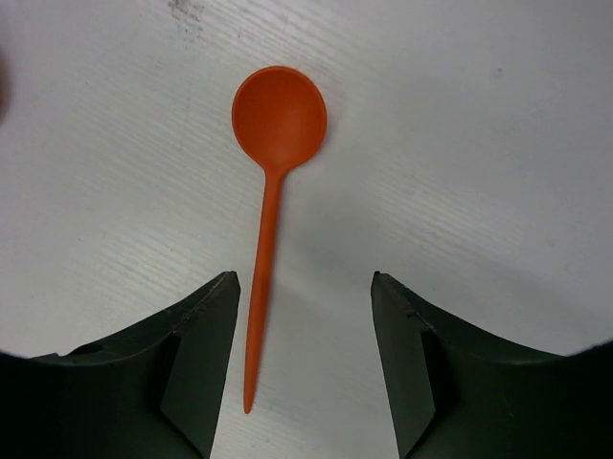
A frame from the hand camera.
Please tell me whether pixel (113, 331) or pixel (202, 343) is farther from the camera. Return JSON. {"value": "pixel (113, 331)"}
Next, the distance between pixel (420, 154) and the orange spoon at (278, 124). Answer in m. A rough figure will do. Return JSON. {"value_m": 0.07}
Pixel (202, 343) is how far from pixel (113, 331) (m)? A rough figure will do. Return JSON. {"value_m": 0.13}
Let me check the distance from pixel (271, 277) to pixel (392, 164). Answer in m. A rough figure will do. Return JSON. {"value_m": 0.08}
